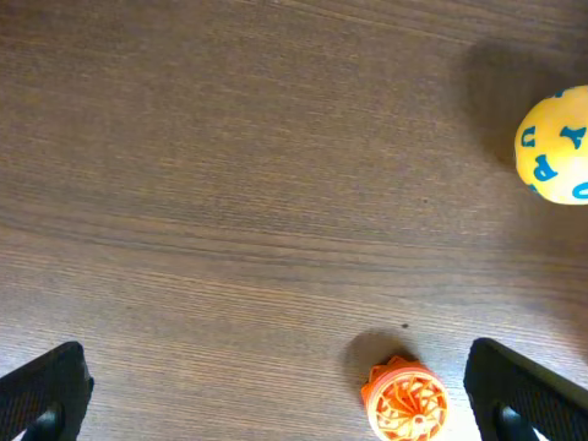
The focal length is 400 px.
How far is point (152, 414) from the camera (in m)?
0.264
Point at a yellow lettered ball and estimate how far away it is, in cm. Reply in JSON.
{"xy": [587, 145], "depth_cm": 20.0}
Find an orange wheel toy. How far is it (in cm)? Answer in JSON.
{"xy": [406, 401], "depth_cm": 24.4}
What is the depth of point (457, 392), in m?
0.271
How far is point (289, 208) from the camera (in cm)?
25.8
